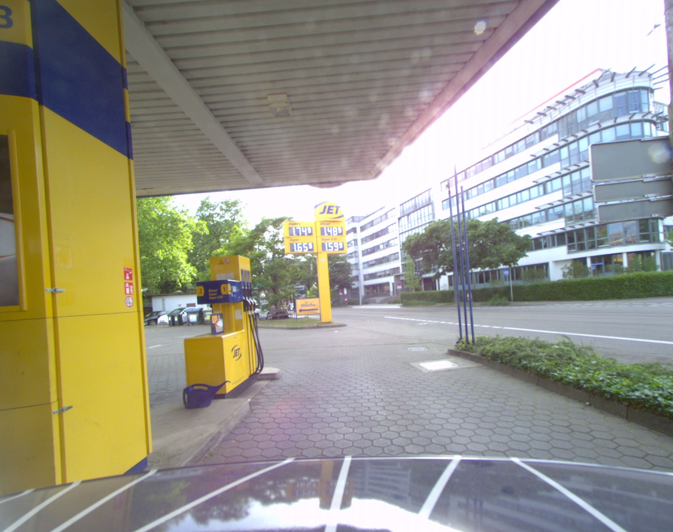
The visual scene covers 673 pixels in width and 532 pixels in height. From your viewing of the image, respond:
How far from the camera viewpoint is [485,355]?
22.3ft

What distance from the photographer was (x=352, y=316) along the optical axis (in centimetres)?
2895

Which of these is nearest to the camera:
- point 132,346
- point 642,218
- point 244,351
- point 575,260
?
point 132,346

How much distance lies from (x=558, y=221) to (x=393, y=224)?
3602 centimetres

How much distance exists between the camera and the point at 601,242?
32.1 metres

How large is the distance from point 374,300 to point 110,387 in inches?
2658

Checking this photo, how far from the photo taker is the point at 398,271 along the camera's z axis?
70664 millimetres

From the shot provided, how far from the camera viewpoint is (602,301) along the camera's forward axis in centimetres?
2367

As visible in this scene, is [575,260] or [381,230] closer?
[575,260]

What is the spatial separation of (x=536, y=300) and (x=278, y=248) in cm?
2448

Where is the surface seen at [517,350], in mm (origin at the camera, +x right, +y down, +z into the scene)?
(3545, 1655, 6062)

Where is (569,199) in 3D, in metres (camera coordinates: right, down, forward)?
(25.14, -7.08, 34.59)

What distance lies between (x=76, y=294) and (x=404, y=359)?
775 centimetres

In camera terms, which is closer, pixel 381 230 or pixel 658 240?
pixel 658 240

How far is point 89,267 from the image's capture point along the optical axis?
95.0 inches

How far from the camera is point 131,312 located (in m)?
2.74

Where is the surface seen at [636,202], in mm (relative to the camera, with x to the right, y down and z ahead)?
(5784, -1208, 6139)

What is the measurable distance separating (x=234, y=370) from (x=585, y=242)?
39.5m

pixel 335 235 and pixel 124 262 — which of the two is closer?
pixel 124 262

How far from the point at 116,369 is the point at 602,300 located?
103ft

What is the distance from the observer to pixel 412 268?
51001 millimetres

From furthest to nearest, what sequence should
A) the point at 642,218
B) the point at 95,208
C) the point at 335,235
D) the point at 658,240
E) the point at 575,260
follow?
the point at 575,260 → the point at 658,240 → the point at 335,235 → the point at 642,218 → the point at 95,208

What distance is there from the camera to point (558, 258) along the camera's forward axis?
35.6 m
